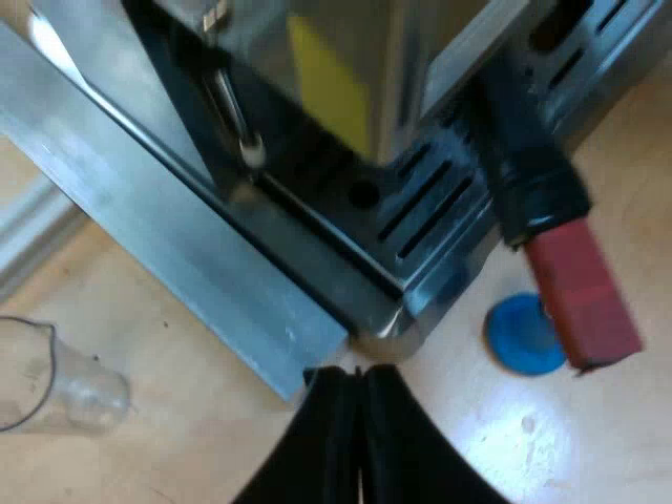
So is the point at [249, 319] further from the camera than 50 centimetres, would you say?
Nope.
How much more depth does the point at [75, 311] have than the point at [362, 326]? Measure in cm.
Approx. 6 centimetres.
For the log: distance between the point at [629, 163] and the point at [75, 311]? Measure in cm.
Approx. 37 centimetres.
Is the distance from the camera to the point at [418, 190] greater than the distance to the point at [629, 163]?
Nope.
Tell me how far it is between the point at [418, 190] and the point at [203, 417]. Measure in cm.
Approx. 19 centimetres.
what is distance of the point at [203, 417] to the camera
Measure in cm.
Approx. 39 centimetres.
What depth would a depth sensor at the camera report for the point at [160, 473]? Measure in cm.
Approx. 38 centimetres.
